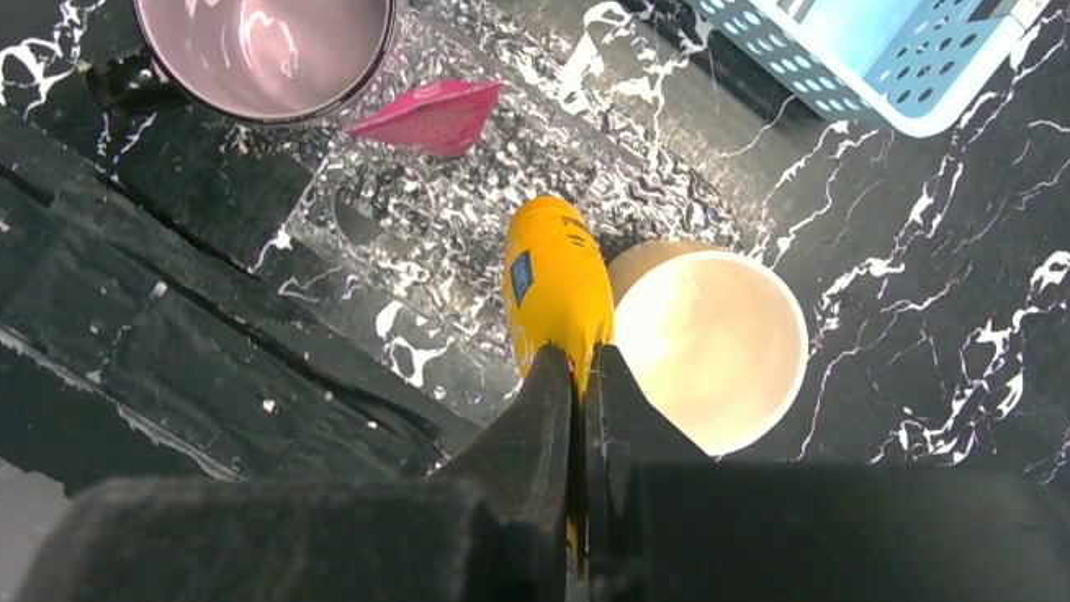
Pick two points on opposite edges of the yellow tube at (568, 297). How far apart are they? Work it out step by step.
True size ≈ 2.8 cm
Endpoints: (506, 306), (612, 291)
Size in pixels = sqrt((612 - 506)^2 + (306 - 291)^2) = 107 px
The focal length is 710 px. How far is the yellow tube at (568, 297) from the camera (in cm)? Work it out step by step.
Distance from the camera = focal length * true size / size in pixels = 710 * 2.8 / 107 = 18.6 cm
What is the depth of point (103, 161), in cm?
33.1
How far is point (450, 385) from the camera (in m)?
0.368
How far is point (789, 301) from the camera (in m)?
0.269
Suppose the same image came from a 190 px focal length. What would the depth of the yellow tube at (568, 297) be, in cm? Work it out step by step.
Distance from the camera = focal length * true size / size in pixels = 190 * 2.8 / 107 = 5.0 cm
